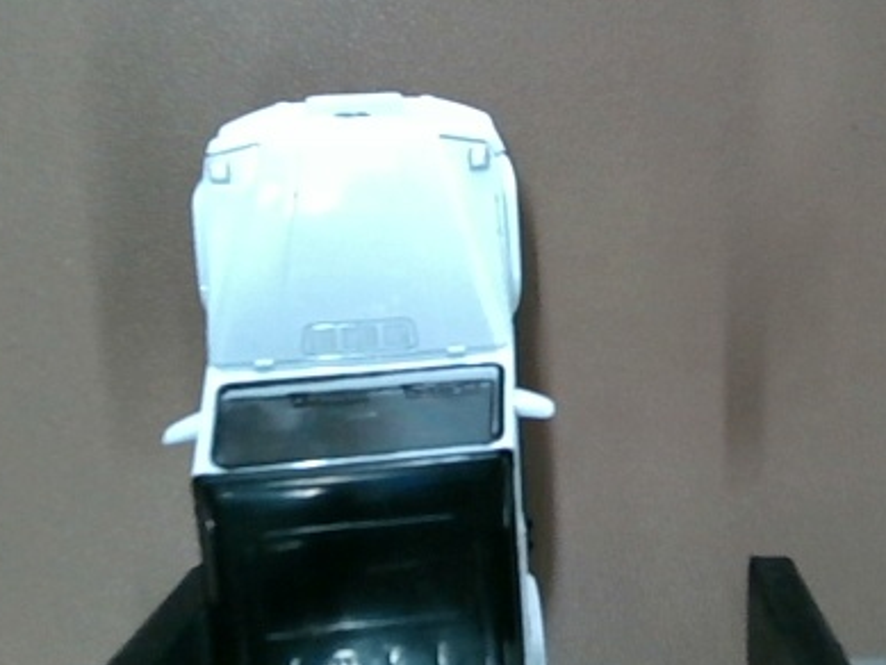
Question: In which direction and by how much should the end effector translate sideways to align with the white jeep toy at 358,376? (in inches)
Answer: 0.8 to the left

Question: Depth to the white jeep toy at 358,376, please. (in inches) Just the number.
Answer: 5.2

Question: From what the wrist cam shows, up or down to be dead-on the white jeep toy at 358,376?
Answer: up

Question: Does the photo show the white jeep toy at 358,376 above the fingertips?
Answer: yes

